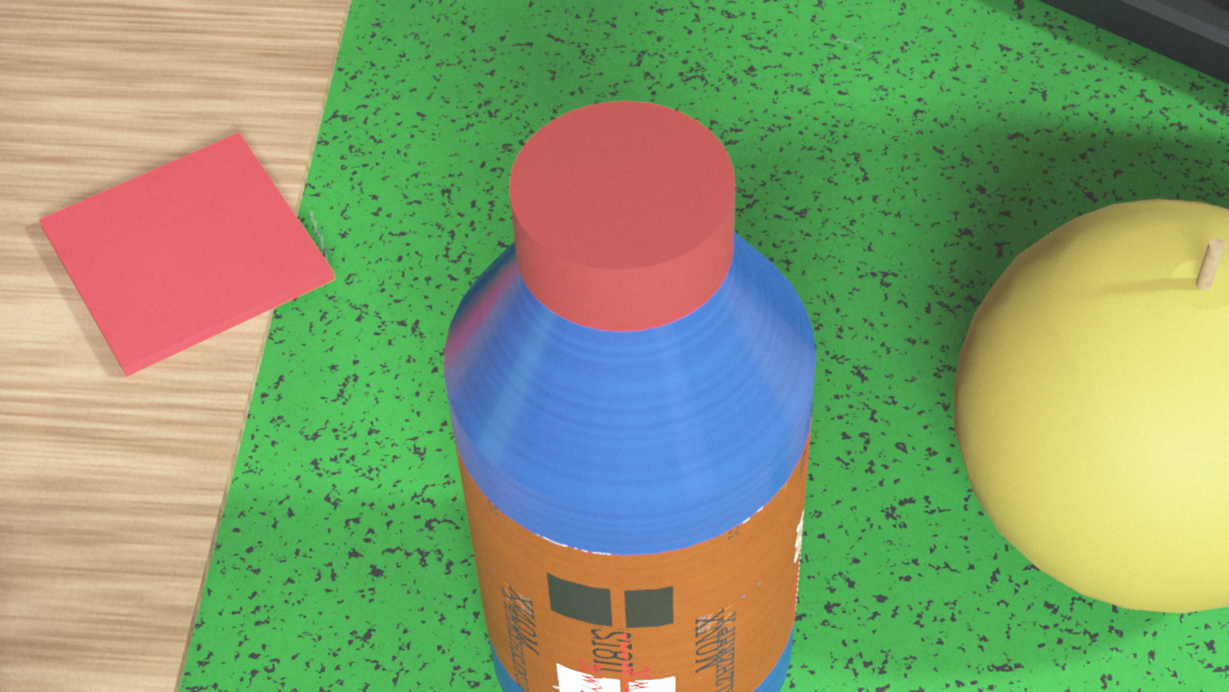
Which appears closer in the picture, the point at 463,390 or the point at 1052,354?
the point at 463,390

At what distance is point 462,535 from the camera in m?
0.37

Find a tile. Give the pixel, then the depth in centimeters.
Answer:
(184, 253), 40.8 centimeters

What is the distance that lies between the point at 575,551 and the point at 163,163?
0.18m

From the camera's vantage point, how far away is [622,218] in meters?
0.26

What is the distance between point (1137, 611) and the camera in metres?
0.36

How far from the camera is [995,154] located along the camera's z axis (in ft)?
1.39

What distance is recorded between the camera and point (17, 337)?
0.40m

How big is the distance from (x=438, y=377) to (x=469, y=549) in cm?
4.1

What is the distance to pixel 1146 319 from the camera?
314 mm

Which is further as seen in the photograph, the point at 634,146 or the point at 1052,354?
the point at 1052,354

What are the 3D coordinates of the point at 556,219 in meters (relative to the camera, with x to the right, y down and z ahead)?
(-0.008, -0.017, 0.256)

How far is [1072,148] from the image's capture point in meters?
0.42

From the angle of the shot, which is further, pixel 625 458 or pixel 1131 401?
pixel 1131 401

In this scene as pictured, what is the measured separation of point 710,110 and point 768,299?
164mm

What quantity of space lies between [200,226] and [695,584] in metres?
0.17

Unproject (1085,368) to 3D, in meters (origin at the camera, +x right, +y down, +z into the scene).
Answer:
(0.076, 0.004, 0.314)

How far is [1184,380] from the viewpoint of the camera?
0.31 metres
